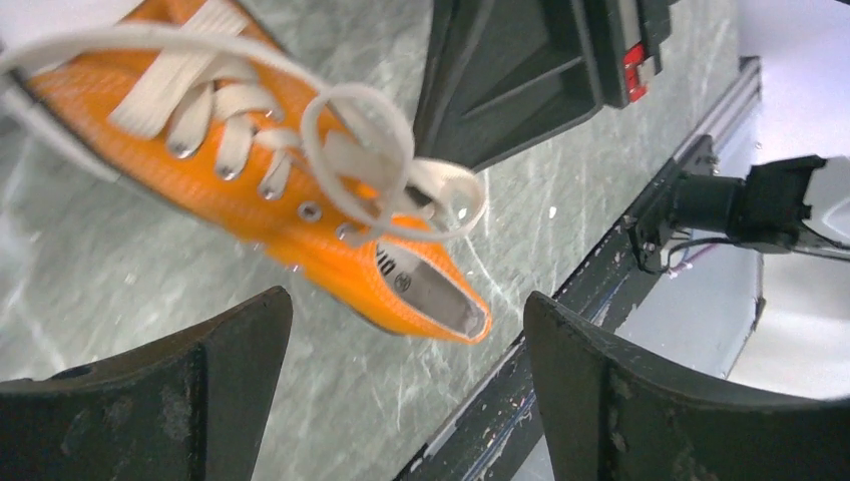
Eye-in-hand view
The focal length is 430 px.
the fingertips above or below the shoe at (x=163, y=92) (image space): Below.
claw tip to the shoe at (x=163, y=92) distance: 10.0cm.
